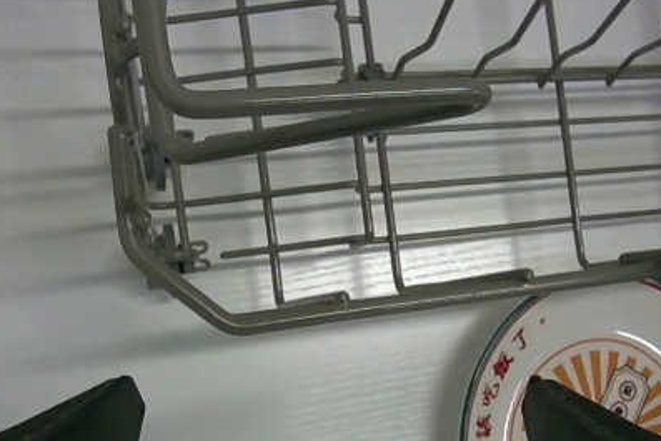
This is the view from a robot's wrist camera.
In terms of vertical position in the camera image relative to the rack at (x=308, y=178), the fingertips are further down.
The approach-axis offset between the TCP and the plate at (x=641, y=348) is 15.4 cm.
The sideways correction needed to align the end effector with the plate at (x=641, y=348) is 18.1 cm to the right.
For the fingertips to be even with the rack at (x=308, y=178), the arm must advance 19.4 cm.
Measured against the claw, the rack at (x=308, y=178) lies left.
